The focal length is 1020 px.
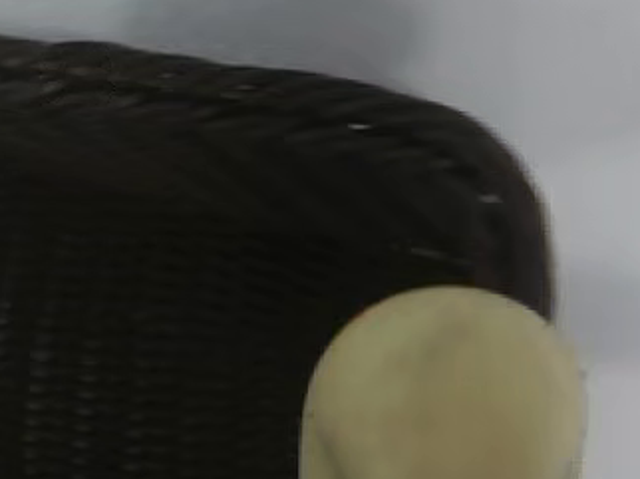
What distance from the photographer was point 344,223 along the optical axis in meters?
0.284

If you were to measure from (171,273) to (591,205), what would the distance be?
5.30 inches

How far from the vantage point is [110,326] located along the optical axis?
1.117ft

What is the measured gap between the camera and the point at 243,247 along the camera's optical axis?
12.82 inches

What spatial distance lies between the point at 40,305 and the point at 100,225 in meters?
0.034

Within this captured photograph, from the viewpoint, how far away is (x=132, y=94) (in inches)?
9.04

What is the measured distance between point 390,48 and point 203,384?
122 millimetres

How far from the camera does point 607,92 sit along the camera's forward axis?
30.0 cm

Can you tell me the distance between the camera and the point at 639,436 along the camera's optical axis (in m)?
0.283

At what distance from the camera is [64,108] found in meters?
0.242

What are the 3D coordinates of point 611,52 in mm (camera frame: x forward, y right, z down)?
(302, 87, -56)

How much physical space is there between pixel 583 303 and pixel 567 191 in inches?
1.33

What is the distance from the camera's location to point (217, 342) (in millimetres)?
326

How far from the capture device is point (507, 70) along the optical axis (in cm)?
31.3

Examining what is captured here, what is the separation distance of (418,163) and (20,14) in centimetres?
23.6

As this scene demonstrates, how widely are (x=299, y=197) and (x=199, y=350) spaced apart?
0.084m

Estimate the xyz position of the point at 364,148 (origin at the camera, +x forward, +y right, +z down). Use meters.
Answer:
(0.203, 0.009, -0.018)

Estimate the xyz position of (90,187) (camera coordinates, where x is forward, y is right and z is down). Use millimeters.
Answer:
(336, -72, -16)
